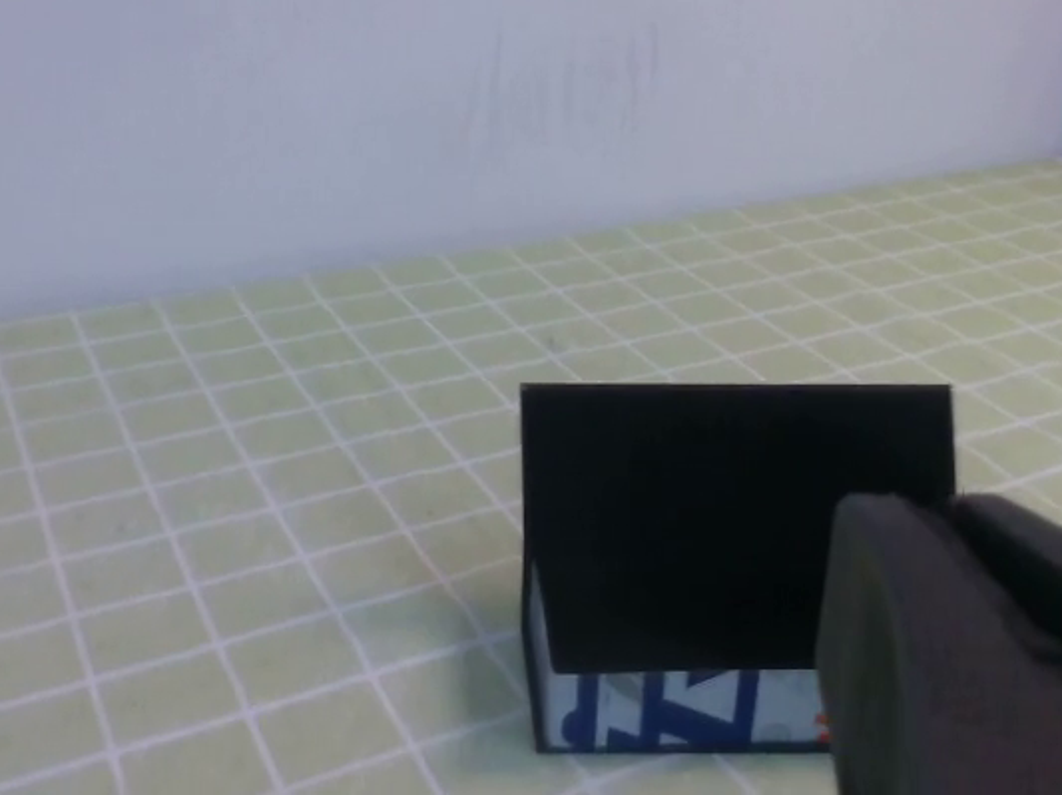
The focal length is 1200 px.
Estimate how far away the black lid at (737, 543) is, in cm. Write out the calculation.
Actual span ≈ 10.1 cm
Endpoints: (737, 385), (737, 668)
Apparent span = 668 - 385 = 283 px
Depth = focal length · actual span / apparent span = 1200 · 10.1 / 283 = 42.8 cm
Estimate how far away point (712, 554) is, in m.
0.438
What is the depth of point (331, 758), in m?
0.439
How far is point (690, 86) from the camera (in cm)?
86.4
